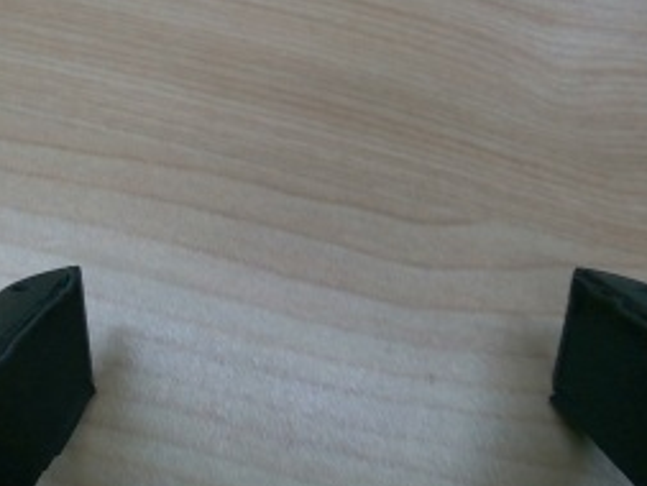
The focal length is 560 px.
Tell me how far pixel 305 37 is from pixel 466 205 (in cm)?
5.8

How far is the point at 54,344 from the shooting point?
0.07 m

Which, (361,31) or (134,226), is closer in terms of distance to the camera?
(134,226)

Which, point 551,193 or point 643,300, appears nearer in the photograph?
point 643,300

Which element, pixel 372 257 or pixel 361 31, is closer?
pixel 372 257

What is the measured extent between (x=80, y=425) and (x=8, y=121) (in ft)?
0.23

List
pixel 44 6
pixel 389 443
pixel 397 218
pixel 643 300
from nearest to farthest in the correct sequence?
1. pixel 643 300
2. pixel 389 443
3. pixel 397 218
4. pixel 44 6

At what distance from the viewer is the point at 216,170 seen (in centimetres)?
11.8

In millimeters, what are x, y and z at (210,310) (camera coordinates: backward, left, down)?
(-104, 21, 13)

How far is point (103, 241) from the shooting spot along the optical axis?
0.11m

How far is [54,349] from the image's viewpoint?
0.07 m

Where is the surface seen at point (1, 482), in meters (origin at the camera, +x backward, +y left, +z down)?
(-0.060, 0.037, 0.028)

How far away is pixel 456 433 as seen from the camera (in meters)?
0.10

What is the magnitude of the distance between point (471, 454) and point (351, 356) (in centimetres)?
2.6

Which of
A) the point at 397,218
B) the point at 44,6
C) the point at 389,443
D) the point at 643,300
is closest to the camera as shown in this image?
the point at 643,300

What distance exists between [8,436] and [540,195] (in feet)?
0.35

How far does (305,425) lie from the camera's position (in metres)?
0.10

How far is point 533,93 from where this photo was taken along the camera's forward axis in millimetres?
134

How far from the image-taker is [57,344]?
0.236 ft

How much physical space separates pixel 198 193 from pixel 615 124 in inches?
3.73

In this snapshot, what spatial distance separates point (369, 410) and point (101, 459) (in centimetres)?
4.7

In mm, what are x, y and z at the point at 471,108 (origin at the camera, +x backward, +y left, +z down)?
(-131, -33, -30)

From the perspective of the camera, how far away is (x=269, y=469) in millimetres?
92
